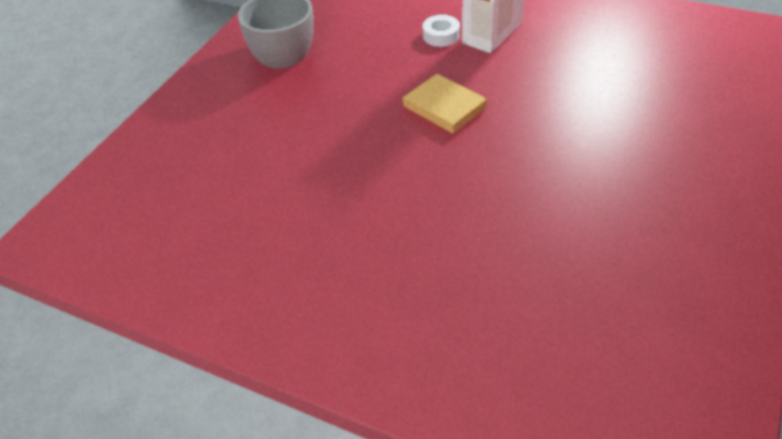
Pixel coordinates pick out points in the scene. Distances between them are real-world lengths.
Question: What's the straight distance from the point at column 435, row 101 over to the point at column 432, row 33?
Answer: 0.157 metres

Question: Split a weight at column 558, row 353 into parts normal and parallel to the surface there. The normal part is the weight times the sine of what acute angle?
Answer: 90°

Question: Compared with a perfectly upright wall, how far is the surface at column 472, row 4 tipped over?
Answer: 0°

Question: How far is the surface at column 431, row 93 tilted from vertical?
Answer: 90°

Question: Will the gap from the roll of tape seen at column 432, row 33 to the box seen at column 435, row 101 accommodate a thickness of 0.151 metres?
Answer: no

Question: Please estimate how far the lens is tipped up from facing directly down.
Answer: 43°

